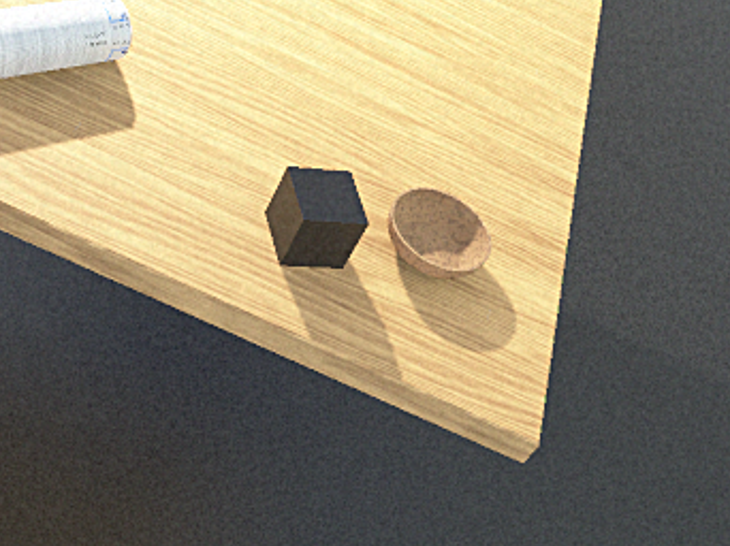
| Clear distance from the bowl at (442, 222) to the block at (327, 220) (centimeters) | 4.1 |
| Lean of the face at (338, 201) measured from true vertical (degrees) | 90 |
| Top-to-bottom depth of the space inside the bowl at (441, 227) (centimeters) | 2.6 |
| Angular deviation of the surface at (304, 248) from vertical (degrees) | 0 |
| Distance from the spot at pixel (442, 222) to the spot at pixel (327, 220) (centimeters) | 16.2 |
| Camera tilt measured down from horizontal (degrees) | 43 |
